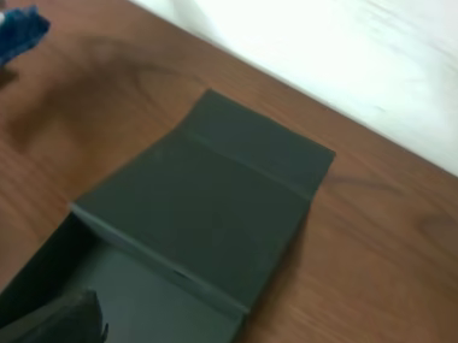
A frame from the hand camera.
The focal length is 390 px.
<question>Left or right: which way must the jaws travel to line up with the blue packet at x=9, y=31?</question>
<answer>left</answer>
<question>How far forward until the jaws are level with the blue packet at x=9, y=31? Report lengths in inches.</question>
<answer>12.9</answer>
